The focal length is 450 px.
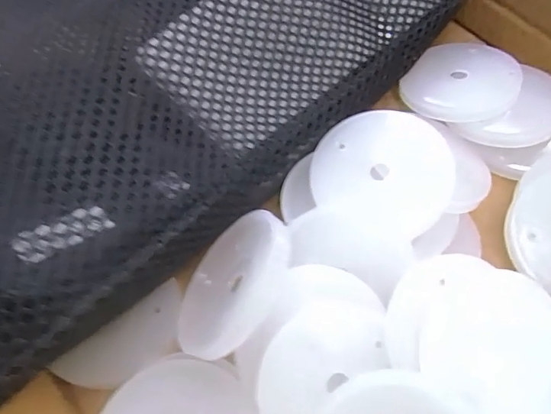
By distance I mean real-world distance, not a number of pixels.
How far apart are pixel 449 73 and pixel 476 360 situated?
0.13m

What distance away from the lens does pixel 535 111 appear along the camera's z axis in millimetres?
191

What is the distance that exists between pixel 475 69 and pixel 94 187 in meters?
0.17

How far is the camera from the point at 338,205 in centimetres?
16.0

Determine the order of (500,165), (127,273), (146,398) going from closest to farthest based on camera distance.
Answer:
(127,273), (146,398), (500,165)

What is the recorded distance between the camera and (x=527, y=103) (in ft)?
0.63

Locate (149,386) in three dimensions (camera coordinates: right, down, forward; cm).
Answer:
(-4.1, 5.8, 14.7)

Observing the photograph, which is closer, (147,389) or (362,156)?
(147,389)

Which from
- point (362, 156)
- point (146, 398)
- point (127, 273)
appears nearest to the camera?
point (127, 273)

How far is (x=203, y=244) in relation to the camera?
0.548ft

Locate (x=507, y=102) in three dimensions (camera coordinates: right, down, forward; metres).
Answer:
(0.100, -0.045, 0.194)

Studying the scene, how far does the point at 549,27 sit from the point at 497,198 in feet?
0.28

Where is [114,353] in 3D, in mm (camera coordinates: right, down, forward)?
(-56, 51, 158)

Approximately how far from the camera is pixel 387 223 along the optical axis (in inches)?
6.26

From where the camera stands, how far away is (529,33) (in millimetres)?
214

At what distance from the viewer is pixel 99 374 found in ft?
0.51

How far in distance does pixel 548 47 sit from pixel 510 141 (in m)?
0.06

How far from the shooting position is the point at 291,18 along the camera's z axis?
18.7 cm

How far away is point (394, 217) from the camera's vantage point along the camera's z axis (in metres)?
0.16

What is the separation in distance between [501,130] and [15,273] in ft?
0.61

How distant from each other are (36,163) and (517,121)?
186 millimetres

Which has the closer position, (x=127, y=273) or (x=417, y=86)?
(x=127, y=273)
